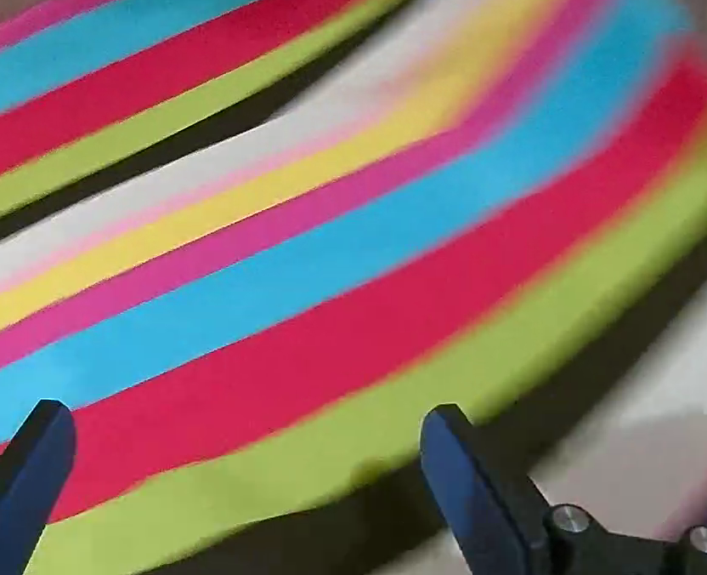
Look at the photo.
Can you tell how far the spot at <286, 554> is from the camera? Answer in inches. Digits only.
8.0
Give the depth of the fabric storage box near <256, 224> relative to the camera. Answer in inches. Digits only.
13.6
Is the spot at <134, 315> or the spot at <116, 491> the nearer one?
spot at <116, 491>
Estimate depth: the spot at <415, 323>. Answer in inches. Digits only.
10.9
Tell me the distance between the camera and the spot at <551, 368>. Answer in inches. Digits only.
9.8
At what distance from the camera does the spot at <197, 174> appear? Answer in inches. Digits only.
15.7
